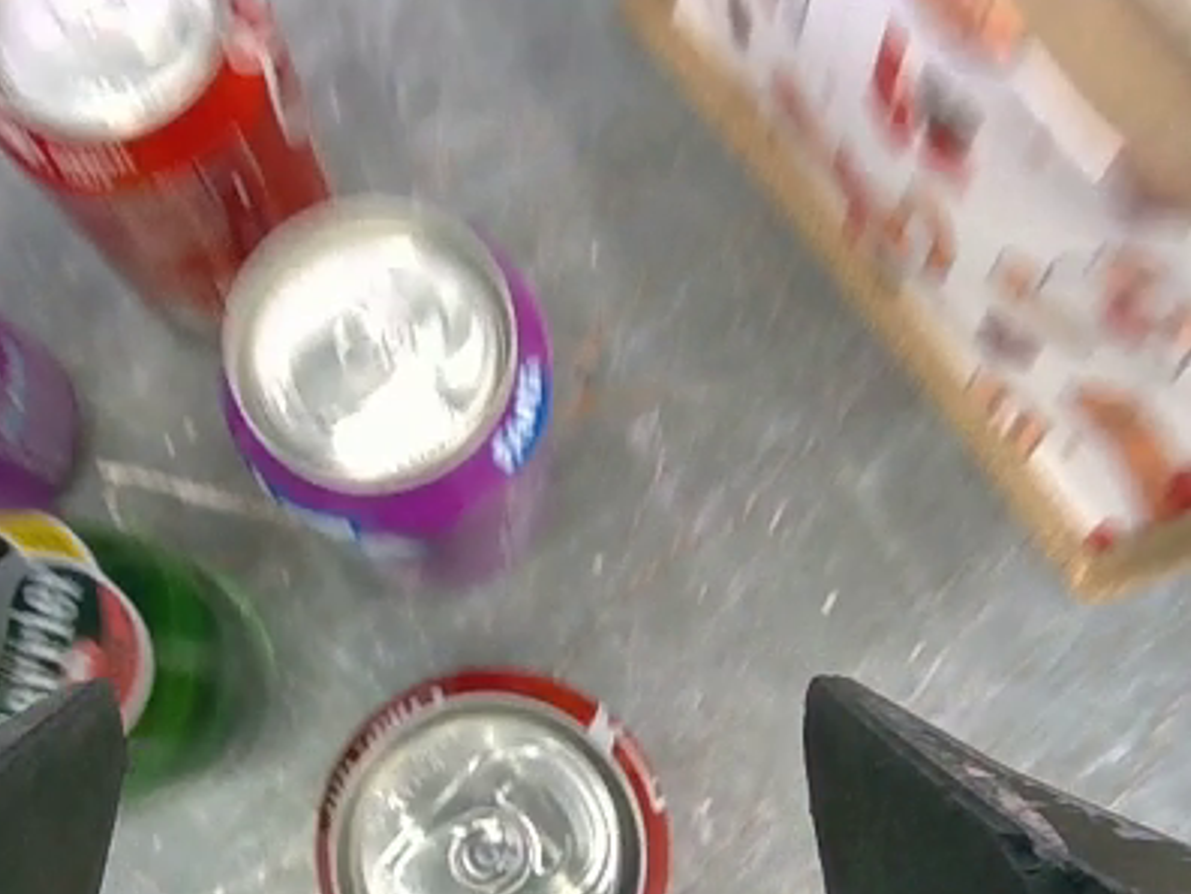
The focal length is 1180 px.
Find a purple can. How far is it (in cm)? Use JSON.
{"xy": [386, 347], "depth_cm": 21.8}
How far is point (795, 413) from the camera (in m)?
0.325
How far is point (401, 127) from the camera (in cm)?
34.6
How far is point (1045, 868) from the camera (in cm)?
8.7
